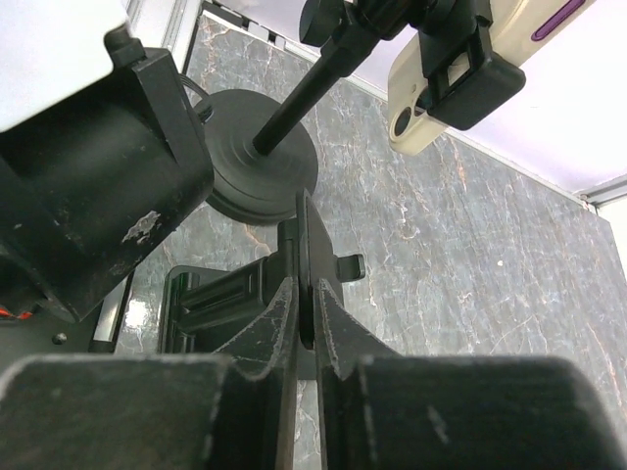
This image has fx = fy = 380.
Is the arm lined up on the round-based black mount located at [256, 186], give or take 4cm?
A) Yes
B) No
B

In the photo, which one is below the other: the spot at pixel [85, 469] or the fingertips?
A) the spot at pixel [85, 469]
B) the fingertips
A

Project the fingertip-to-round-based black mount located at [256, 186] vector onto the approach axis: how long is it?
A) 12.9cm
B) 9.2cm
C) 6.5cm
A

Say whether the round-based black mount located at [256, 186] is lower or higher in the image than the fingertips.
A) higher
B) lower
A

